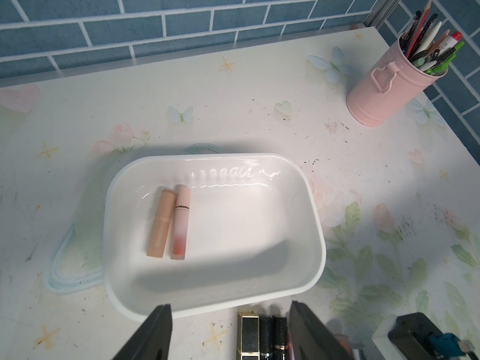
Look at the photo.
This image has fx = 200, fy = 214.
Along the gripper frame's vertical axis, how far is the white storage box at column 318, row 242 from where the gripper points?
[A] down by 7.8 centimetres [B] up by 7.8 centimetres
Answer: A
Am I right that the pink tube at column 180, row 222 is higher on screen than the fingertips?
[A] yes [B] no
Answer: A
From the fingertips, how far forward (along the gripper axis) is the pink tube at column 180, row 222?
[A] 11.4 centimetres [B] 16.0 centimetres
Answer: B
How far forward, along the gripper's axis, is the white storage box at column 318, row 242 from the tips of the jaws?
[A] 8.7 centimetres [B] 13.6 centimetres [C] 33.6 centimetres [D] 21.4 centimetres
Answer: B
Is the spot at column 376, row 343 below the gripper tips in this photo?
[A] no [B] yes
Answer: B
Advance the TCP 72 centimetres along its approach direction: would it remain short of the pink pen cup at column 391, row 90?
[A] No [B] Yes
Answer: A
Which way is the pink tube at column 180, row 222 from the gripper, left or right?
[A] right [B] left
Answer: B
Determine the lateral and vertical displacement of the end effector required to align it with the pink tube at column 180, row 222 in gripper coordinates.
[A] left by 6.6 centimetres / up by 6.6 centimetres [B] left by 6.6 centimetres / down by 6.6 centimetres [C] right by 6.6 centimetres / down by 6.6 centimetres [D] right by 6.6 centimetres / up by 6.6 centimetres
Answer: B
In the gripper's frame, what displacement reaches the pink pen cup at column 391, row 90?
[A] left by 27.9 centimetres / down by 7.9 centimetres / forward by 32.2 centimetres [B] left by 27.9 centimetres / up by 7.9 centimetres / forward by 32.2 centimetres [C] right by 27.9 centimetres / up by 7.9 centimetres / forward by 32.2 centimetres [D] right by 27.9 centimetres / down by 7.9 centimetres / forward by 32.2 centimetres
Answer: C
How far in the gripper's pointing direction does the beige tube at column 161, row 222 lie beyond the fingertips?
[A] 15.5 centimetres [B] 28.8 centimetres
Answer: A
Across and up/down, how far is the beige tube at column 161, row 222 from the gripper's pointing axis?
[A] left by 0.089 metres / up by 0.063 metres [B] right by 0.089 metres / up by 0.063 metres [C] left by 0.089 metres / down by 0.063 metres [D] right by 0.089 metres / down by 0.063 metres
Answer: C
